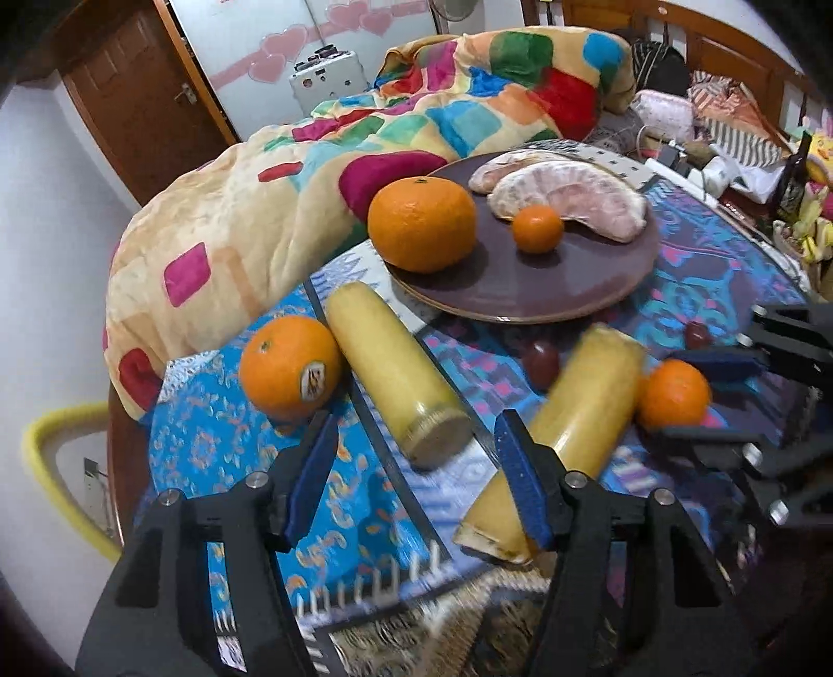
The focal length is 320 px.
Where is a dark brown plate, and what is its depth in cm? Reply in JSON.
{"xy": [499, 283], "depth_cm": 18.7}
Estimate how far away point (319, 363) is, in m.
0.158
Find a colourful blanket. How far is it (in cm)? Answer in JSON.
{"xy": [224, 243], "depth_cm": 38.8}
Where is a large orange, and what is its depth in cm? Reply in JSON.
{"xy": [423, 220], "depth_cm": 16.6}
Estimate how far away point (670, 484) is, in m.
0.101
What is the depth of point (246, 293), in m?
0.376
